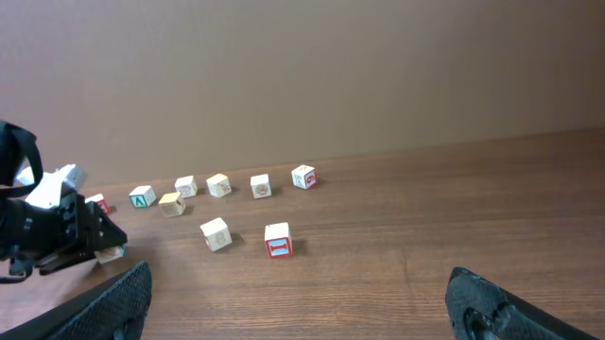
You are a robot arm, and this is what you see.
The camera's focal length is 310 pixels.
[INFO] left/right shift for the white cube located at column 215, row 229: 11.5 cm left
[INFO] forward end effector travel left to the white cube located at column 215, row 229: 26.7 cm
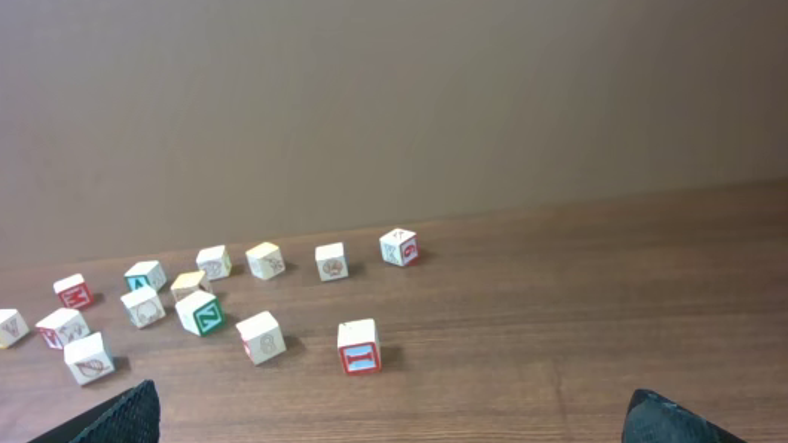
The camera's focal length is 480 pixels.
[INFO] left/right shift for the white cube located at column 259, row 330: 11.5 cm left
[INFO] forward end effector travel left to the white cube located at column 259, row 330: 26.7 cm
